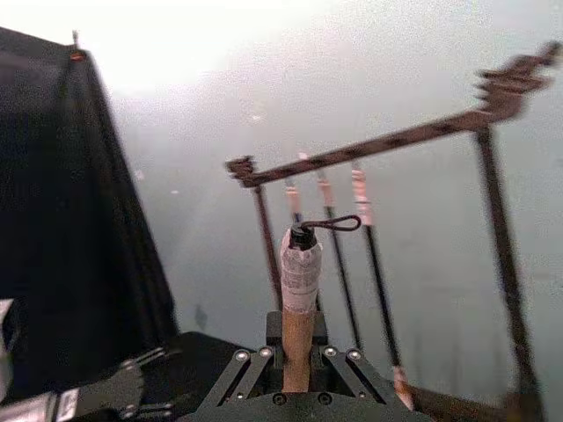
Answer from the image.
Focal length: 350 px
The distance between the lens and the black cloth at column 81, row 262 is 89.8 cm.
